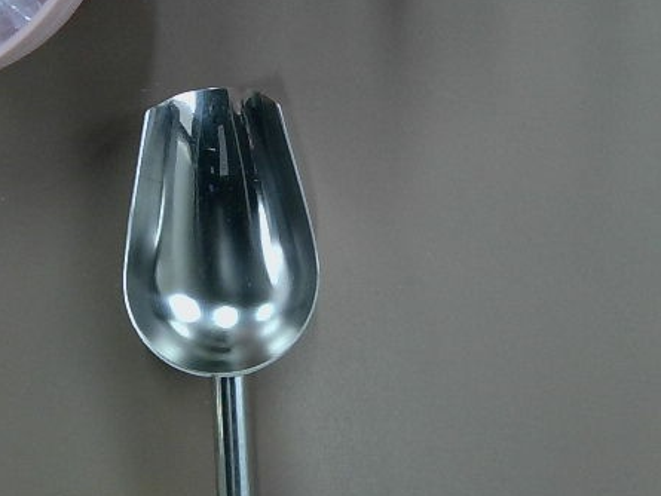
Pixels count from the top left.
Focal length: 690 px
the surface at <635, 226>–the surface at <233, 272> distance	0.215 m
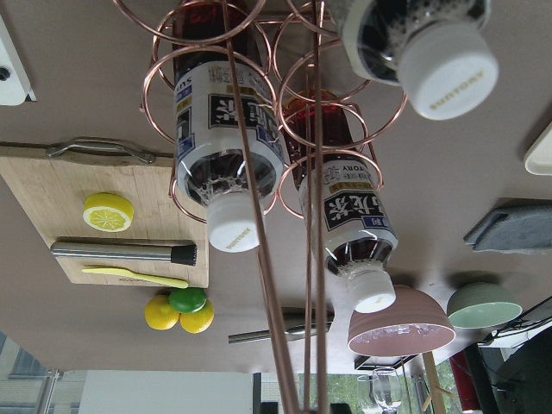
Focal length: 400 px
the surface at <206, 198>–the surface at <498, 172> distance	0.420 m
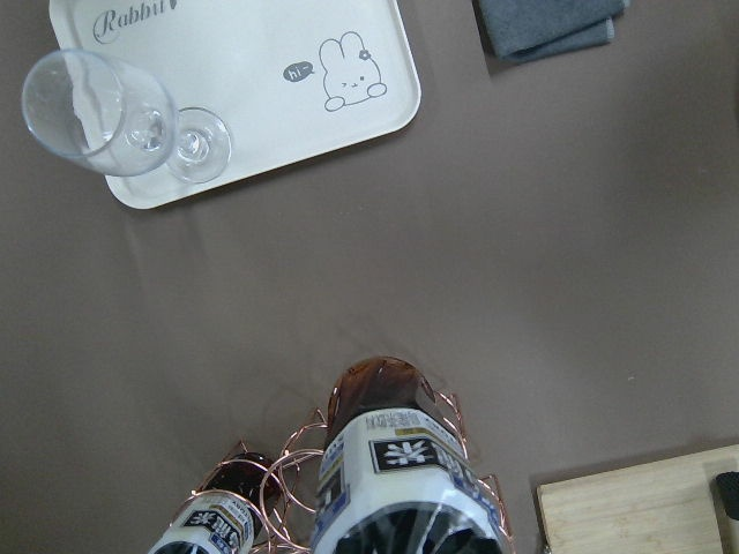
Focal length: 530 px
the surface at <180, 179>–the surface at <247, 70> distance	0.119 m
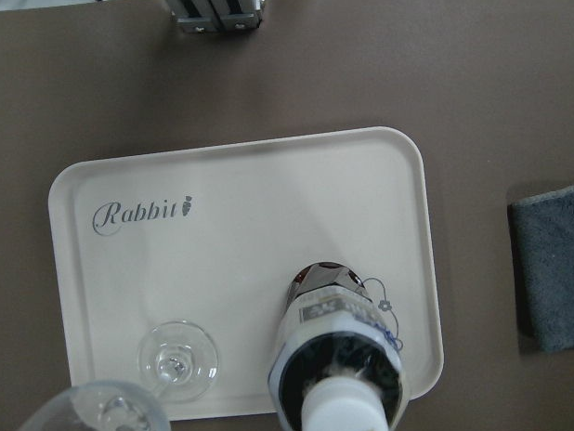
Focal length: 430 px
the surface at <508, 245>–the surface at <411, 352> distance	0.116 m
